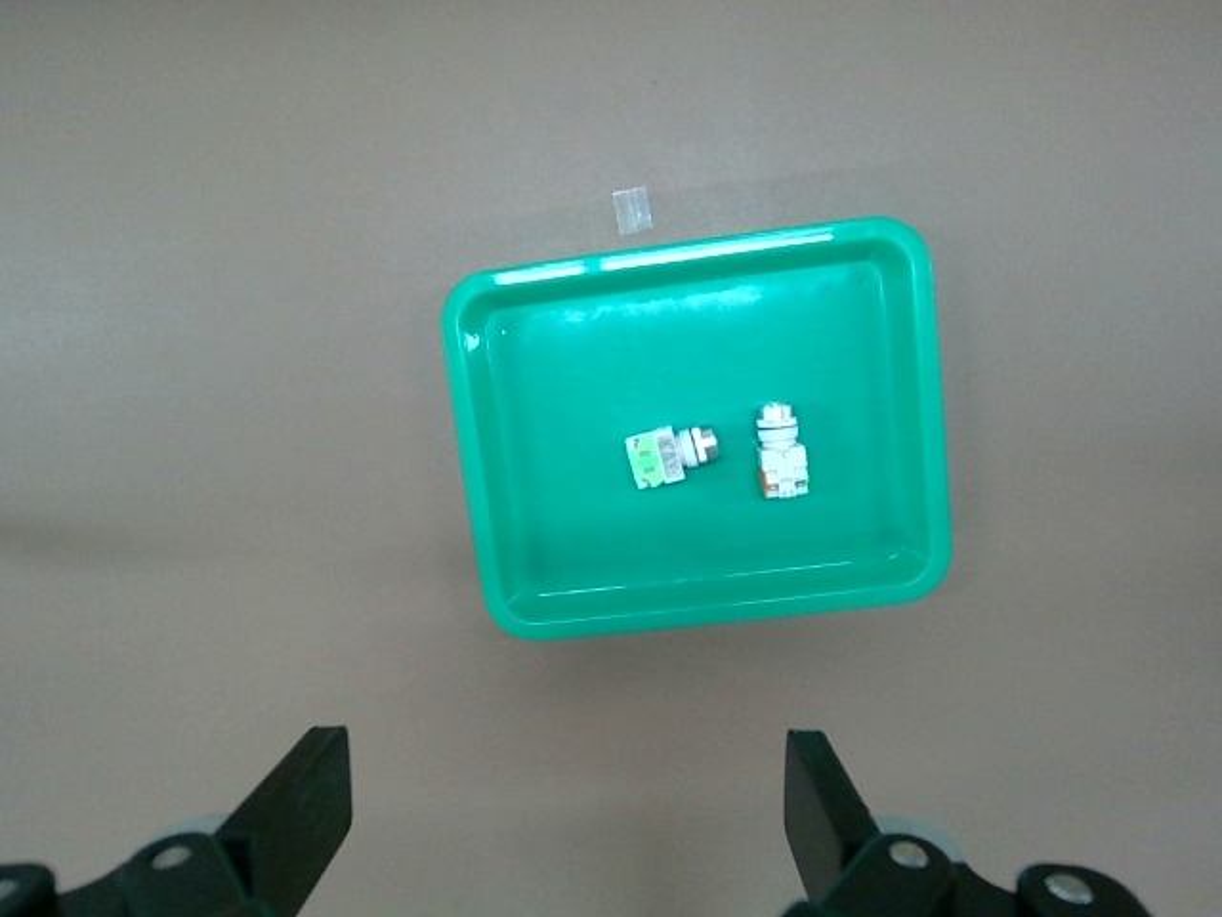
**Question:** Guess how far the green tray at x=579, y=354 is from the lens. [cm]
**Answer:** About 53.3 centimetres from the camera.

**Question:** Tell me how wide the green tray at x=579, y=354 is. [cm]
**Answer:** Roughly 33.0 centimetres.

